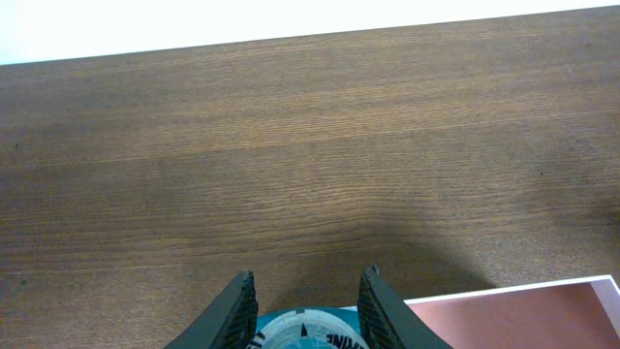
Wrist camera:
What is the distance between the camera and the spot at <67, 36>?
Answer: around 35.1 centimeters
What is the distance between the camera and the spot at <31, 134>?
Answer: around 32.4 centimeters
What is the distance between the camera and the spot at <151, 105>?
Answer: around 33.4 centimeters
What is the distance between the camera and the spot at <81, 184>?
Answer: around 29.4 centimeters
